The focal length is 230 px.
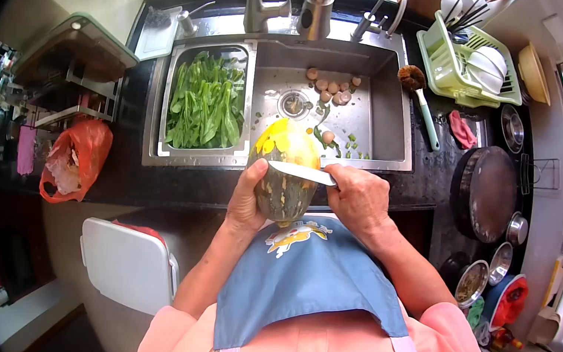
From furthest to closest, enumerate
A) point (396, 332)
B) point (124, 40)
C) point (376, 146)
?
point (376, 146), point (124, 40), point (396, 332)

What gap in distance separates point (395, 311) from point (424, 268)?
0.14m

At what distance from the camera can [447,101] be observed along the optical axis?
575 mm

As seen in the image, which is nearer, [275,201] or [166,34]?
[275,201]

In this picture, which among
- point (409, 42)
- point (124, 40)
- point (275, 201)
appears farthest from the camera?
point (409, 42)

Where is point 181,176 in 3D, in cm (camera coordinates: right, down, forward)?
(-25.6, 0.0, 54.4)

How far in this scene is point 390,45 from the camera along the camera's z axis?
0.57 m

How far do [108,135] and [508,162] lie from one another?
1350mm

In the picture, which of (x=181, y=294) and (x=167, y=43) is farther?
(x=167, y=43)

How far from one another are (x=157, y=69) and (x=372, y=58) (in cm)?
67.4

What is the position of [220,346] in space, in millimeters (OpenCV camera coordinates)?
(-69, 173, 181)

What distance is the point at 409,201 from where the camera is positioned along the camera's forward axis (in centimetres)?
56.5

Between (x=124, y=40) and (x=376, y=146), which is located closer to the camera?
(x=124, y=40)

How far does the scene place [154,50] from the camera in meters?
0.52

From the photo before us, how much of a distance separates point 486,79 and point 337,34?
20.60 inches

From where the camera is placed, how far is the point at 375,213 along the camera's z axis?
315 mm

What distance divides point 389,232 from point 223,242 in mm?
264

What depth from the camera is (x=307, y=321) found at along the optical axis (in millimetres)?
200

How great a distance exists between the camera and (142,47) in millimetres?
526

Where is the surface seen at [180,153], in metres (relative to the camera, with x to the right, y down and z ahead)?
(-0.269, -0.061, 0.564)

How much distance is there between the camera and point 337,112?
30.96 inches

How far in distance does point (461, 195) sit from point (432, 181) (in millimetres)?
131

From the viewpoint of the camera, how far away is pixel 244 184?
1.082 ft
